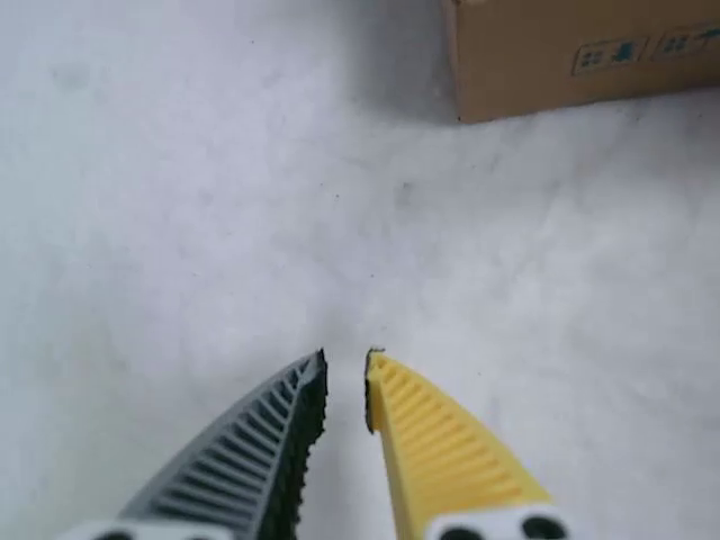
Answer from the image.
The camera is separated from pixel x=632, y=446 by 15 cm.
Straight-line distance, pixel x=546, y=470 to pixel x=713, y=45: 14 cm.
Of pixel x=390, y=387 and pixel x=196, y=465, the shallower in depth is pixel x=196, y=465.
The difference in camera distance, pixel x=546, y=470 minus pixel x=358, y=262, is -3 cm.
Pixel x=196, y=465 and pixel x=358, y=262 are 11 cm apart.
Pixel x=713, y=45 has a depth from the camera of 15 cm.
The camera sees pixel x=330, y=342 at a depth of 18 cm.
